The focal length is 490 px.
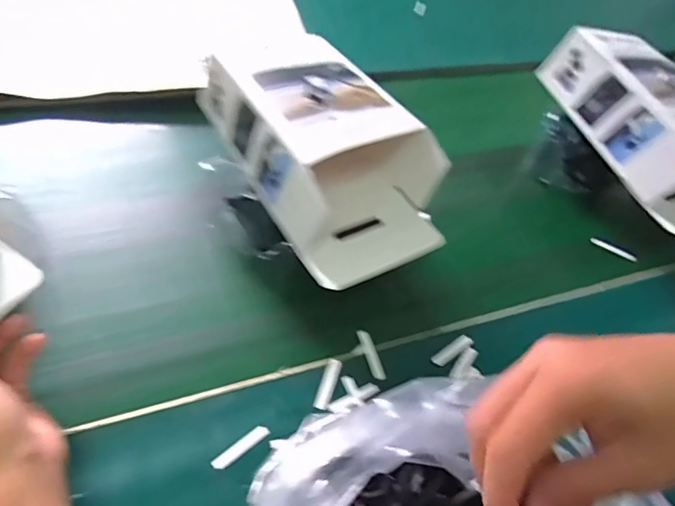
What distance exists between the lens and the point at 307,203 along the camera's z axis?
40.1 centimetres

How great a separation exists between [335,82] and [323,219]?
0.149 meters

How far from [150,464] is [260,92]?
12.43 inches

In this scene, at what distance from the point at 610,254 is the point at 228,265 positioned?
458mm

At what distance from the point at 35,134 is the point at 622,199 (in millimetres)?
668

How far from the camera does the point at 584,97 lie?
60.5 centimetres

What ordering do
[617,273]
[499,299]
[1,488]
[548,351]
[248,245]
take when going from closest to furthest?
[548,351] < [1,488] < [248,245] < [617,273] < [499,299]

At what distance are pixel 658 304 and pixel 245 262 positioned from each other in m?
0.443

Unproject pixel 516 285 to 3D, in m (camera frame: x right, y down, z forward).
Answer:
(0.271, 0.050, 0.764)

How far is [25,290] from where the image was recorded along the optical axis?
1.058 feet

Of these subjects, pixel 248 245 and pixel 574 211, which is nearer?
pixel 248 245

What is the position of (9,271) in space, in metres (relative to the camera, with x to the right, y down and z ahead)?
(-0.233, 0.013, 0.329)

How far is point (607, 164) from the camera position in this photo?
589 mm

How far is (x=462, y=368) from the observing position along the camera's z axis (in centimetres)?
45.4

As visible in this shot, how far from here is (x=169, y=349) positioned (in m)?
0.457

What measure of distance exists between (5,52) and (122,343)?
0.441 m

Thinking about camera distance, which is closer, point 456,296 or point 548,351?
point 548,351

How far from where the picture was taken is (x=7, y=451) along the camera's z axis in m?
0.268

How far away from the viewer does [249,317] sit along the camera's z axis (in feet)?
1.580

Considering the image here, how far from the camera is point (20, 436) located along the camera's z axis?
0.276 m

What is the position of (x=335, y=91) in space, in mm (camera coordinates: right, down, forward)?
(-3, -151, 457)

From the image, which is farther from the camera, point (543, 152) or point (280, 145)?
point (543, 152)

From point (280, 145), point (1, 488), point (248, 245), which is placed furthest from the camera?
point (248, 245)
